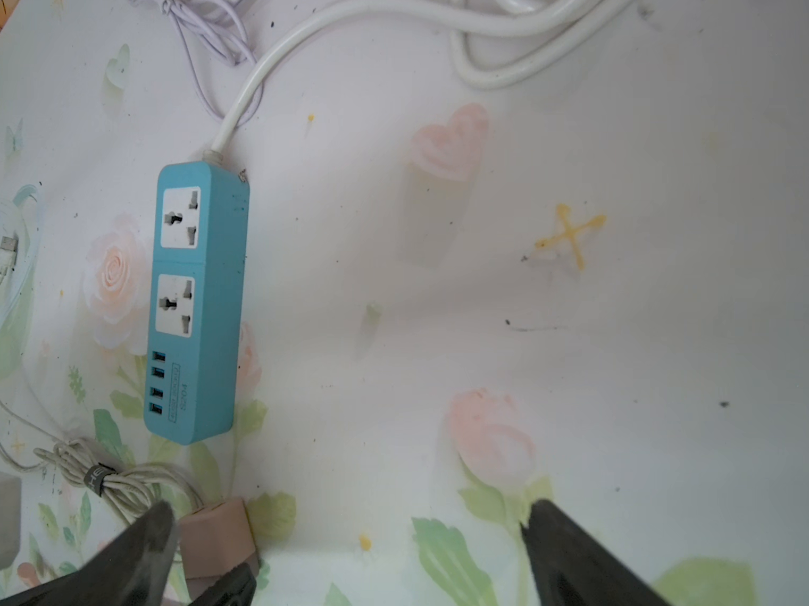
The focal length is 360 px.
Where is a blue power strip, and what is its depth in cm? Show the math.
Location: (202, 194)
Edge pixels: (151, 300), (241, 306)
Apparent size = sqrt((241 - 151)^2 + (306 - 300)^2) = 90 px
Real size ≈ 5.6 cm
Depth = focal length * real size / apparent size = 360 * 5.6 / 90 = 22.4 cm
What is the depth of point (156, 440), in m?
0.28
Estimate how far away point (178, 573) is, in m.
0.27
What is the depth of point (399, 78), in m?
0.18
